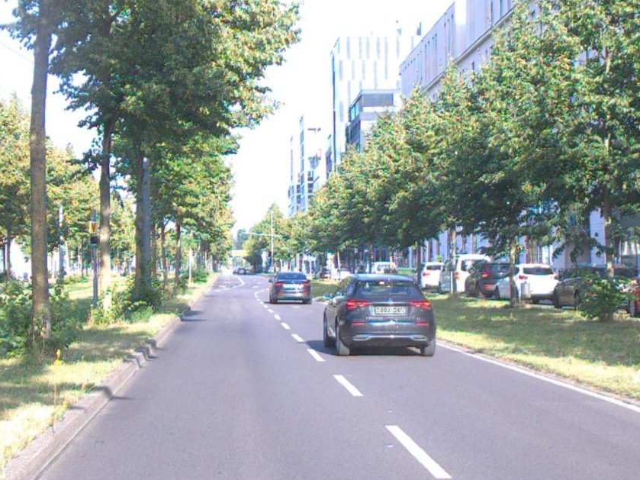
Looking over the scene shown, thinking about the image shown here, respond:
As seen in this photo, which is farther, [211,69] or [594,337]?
[211,69]

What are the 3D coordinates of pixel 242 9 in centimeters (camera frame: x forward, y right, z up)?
(2901, -184, 516)

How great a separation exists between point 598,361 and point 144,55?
13155 millimetres

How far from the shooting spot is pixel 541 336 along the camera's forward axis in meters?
25.7

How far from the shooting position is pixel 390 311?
21.1 metres

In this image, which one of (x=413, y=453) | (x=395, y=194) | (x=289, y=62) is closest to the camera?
(x=413, y=453)

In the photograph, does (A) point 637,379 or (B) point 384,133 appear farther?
(B) point 384,133

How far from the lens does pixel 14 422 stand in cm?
1072

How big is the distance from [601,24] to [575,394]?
15550 millimetres

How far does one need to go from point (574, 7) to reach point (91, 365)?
16.9 meters

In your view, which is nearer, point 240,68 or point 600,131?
point 240,68

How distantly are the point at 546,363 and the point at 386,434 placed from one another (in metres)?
7.97

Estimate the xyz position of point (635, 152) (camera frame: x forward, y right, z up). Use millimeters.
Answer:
(28606, 7176, 1895)

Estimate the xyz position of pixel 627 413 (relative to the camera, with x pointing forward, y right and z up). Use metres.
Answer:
(13.28, 3.26, -1.76)

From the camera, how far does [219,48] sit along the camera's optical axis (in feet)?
87.6

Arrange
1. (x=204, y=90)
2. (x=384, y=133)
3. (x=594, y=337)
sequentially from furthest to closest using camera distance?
1. (x=384, y=133)
2. (x=204, y=90)
3. (x=594, y=337)

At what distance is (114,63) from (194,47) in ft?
5.78

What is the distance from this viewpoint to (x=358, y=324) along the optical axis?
68.7 ft

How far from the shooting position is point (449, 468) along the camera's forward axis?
956 cm

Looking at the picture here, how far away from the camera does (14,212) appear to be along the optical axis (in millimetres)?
75986

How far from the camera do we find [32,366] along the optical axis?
1737cm

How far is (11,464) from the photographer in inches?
333

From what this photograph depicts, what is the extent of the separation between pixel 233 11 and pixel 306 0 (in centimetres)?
170
